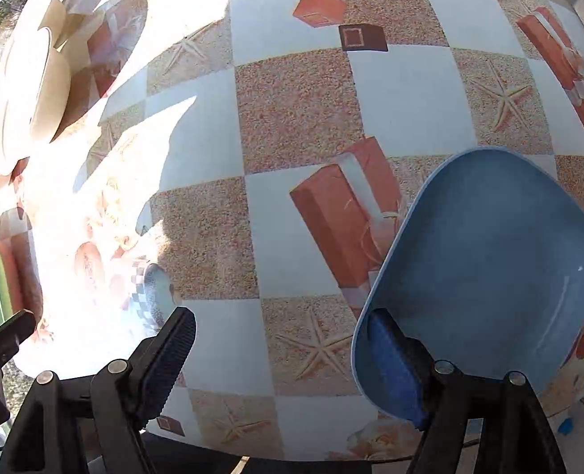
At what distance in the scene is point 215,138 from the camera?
16.2 cm

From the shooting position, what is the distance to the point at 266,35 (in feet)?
0.485

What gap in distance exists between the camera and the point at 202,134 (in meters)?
0.163

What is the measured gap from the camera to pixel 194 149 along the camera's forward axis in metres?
0.165

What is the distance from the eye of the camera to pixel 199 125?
16.3 cm

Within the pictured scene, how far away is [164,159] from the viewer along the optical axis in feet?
0.558

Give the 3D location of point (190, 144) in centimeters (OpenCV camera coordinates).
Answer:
(-6.6, -6.1, 16.5)

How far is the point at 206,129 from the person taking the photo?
0.162 meters

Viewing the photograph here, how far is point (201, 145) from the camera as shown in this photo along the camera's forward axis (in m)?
0.164
